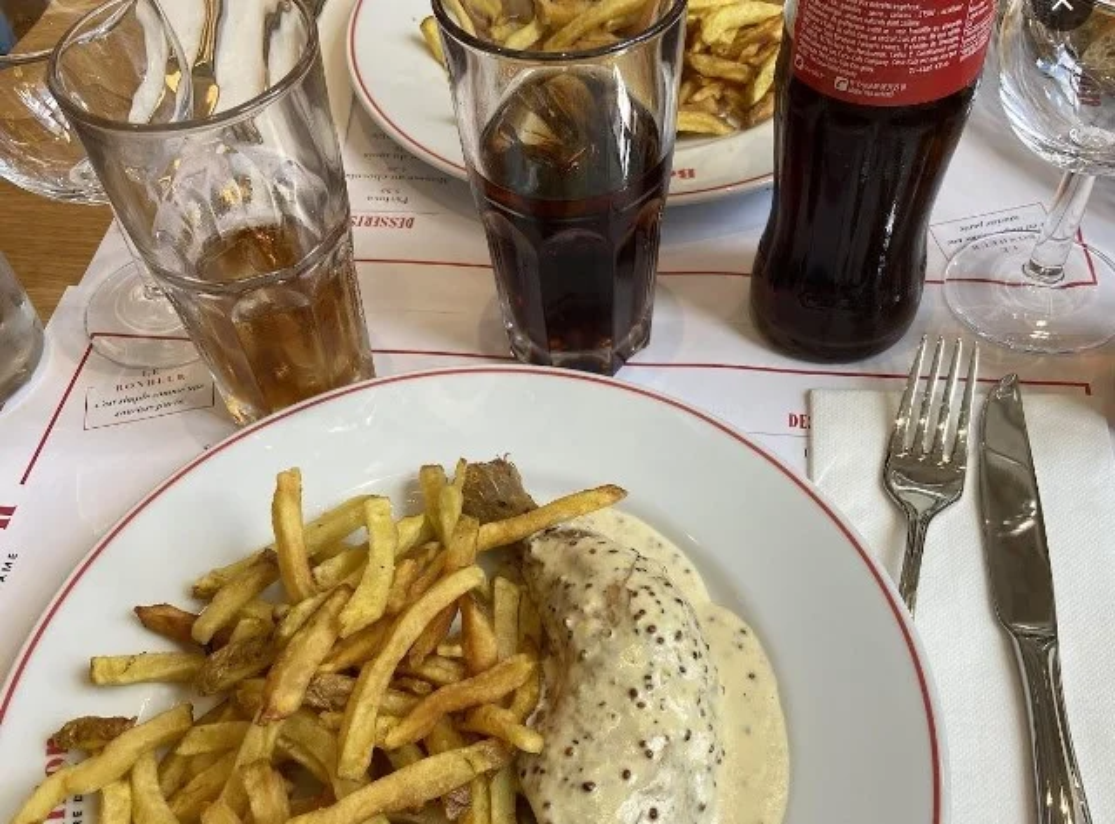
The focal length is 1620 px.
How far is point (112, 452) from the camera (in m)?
0.539
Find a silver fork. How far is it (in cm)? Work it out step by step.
Pixel: (922, 460)
Edge pixels: (912, 614), (943, 338)
Span in the image = sqrt((943 - 912)^2 + (614 - 338)^2) = 278 px
Real span ≈ 8.7 cm
Distance from the camera = focal length * real span / span in the image = 1620 * 8.7 / 278 = 50.7 cm
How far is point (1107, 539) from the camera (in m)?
0.490
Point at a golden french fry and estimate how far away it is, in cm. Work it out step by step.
Pixel: (385, 668)
Edge pixels: (337, 770), (469, 567)
Span in the image = sqrt((469 - 337)^2 + (770 - 567)^2) = 242 px
Real span ≈ 6.6 cm
Distance from the camera = focal length * real span / span in the image = 1620 * 6.6 / 242 = 44.2 cm
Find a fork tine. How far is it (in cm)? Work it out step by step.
Pixel: (966, 410)
Edge pixels: (959, 464), (976, 345)
Span in the image = sqrt((976 - 959)^2 + (464 - 345)^2) = 120 px
Real span ≈ 3.8 cm
Distance from the camera = focal length * real span / span in the image = 1620 * 3.8 / 120 = 51.3 cm
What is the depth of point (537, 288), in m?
0.539
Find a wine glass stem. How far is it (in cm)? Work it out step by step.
Pixel: (1060, 229)
Edge pixels: (1039, 281), (1082, 175)
Span in the image = sqrt((1082 - 1039)^2 + (281 - 175)^2) = 114 px
Real span ≈ 4.0 cm
Distance from the camera = focal length * real span / span in the image = 1620 * 4.0 / 114 = 56.8 cm
